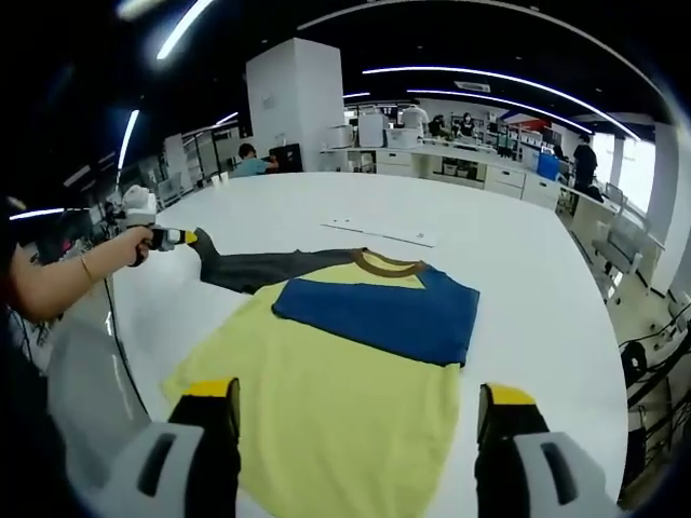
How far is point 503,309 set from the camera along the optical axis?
312 mm

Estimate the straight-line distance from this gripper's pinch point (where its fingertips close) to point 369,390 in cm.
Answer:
12.8

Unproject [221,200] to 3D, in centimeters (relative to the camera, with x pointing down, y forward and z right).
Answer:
(-41.7, 101.6, -71.7)

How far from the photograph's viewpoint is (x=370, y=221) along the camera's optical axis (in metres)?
0.590

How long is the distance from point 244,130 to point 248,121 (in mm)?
153

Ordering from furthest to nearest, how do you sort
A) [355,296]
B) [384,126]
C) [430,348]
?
[384,126] > [355,296] > [430,348]

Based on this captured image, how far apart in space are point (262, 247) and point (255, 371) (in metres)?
0.345

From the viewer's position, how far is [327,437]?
19.0 centimetres

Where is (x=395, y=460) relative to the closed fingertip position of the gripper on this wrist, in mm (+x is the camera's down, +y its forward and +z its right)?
(123, 38, 28)

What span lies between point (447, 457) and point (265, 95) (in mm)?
3384

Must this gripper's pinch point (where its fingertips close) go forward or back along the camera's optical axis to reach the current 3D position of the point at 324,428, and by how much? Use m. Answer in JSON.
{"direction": "forward", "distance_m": 0.071}

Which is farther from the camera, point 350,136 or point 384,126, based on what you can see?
point 350,136

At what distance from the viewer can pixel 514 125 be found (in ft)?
12.641

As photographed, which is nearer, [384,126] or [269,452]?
[269,452]

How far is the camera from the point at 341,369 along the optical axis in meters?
0.257

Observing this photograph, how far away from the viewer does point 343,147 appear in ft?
7.526

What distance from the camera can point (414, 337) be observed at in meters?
0.284

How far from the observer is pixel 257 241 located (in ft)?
1.812

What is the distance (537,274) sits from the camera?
372 mm

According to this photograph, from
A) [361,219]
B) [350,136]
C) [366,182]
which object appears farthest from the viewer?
[350,136]

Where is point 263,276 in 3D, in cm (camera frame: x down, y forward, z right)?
(-0.2, 41.3, -17.6)

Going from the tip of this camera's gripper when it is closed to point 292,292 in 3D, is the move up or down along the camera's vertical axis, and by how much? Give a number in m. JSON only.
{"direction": "up", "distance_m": 0.030}

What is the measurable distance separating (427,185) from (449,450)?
3.050 ft

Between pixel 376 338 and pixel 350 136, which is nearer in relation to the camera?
pixel 376 338

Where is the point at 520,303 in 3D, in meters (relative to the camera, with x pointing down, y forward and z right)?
(0.045, 0.315, 0.286)

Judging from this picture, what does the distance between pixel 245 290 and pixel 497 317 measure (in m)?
0.439

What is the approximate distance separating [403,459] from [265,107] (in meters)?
3.324
